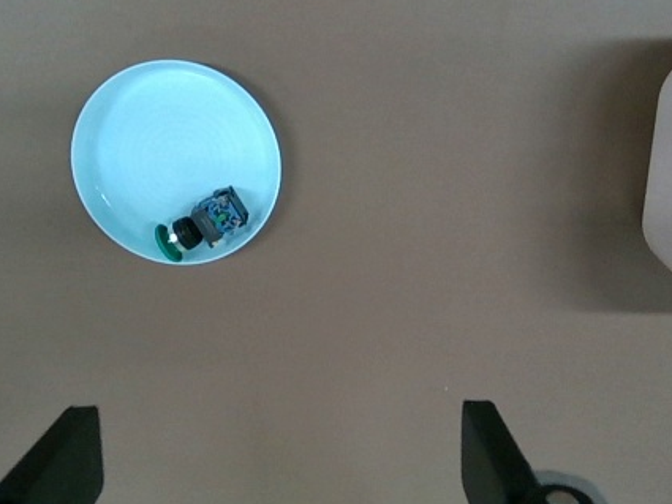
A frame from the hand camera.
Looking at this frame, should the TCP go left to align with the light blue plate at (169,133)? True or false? True
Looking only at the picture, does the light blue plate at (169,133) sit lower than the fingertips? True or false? False.
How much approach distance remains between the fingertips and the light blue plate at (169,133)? Around 385mm to go.
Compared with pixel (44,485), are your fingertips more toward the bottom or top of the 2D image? The fingertips are nearer the top of the 2D image than pixel (44,485).
